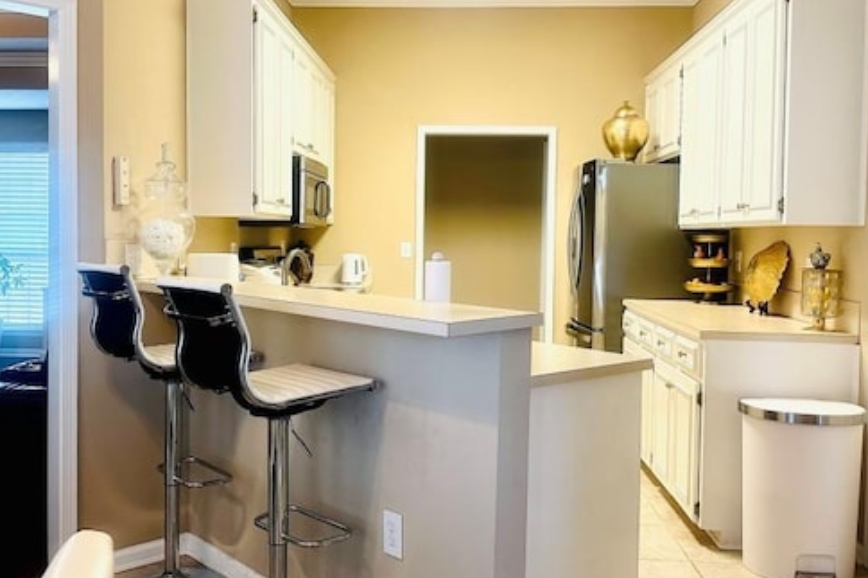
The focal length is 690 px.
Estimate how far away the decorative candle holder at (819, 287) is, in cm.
295.7
